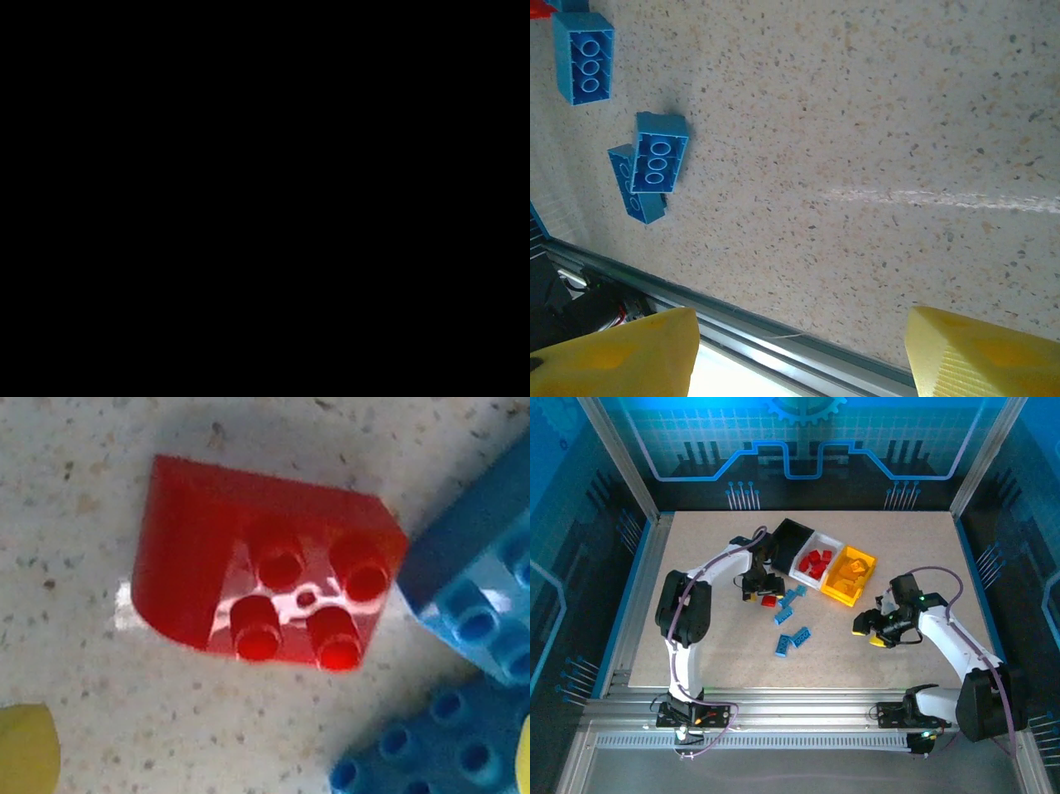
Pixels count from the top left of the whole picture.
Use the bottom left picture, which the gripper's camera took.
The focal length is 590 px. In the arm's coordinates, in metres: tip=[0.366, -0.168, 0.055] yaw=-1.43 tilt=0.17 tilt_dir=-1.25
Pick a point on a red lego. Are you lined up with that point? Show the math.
Red lego: at (264, 581)
Spot straight below the gripper: (269, 664)
Error right in the picture ≈ 0.000 m
Error up in the picture ≈ 0.019 m
Picture right, in the arm's axes = (cos(yaw), sin(yaw)) = (cos(-1.43), sin(-1.43)) = (0.140, -0.990)
Picture up, in the arm's axes = (-sin(yaw), cos(yaw)) = (0.990, 0.140)
Move = error right × picture right + error up × picture up = 0.000 × (0.140, -0.990) + 0.019 × (0.990, 0.140) = (0.019, 0.003) m
Target = tip + move = (0.366, -0.168) + (0.019, 0.003) = (0.385, -0.165) m
Distance to move = √(0.019² + 0.003²) = 0.019 m
Lined up (within 0.02 m)? 0.019 < 0.02, so yes
